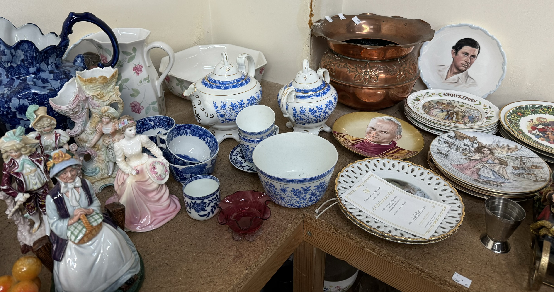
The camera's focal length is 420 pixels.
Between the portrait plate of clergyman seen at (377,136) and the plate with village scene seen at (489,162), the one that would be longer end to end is the plate with village scene.
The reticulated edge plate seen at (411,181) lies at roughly 711 mm from the camera.
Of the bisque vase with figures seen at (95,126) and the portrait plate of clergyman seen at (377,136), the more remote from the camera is the portrait plate of clergyman.
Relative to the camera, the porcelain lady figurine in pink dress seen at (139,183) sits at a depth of 620 mm.
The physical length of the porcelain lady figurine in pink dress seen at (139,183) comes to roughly 173 mm.
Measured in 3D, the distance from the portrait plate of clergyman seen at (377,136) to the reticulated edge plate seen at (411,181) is 147 mm.
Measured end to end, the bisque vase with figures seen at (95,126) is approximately 188 mm.
